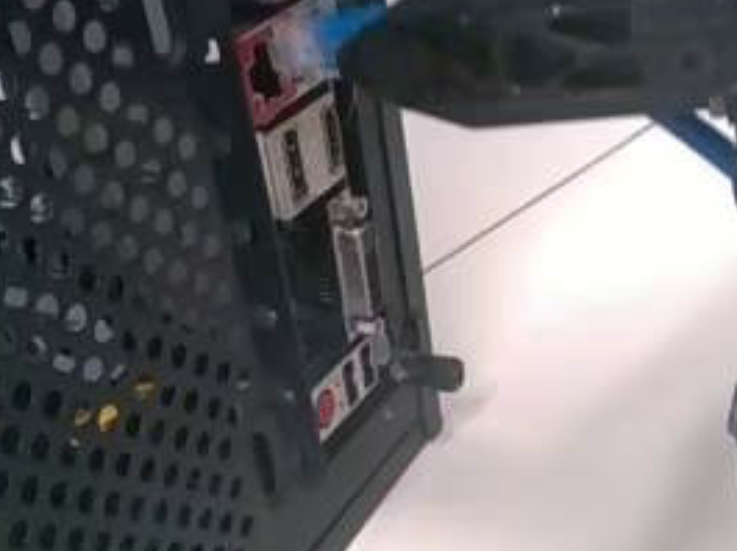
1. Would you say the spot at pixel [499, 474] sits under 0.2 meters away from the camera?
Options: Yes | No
No
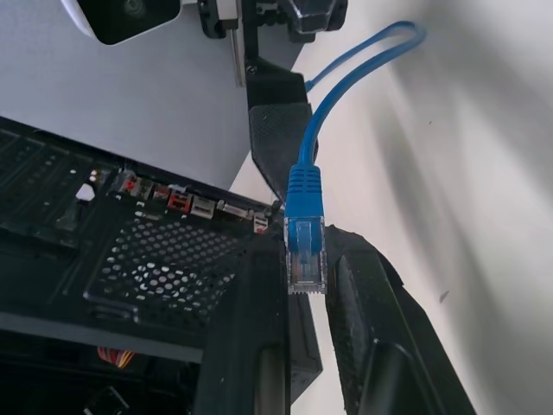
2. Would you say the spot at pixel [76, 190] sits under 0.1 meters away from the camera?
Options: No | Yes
No
